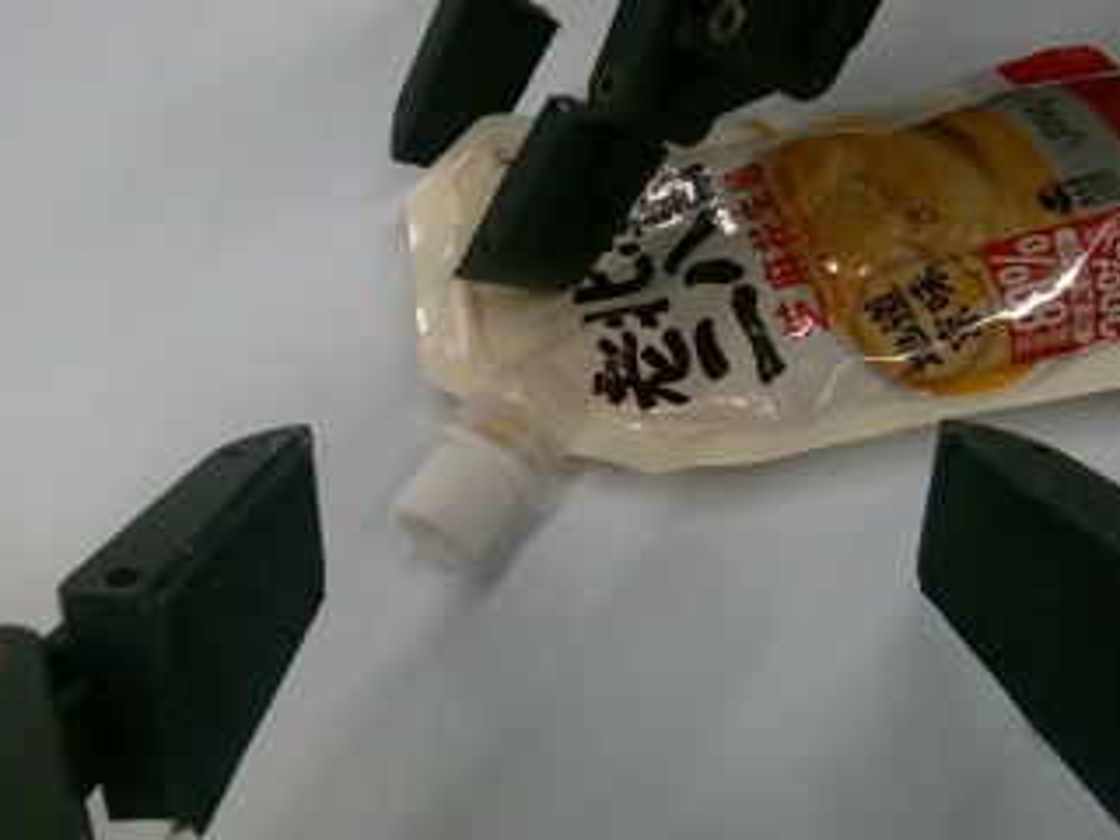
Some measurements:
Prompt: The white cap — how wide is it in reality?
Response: 17mm, roughly.

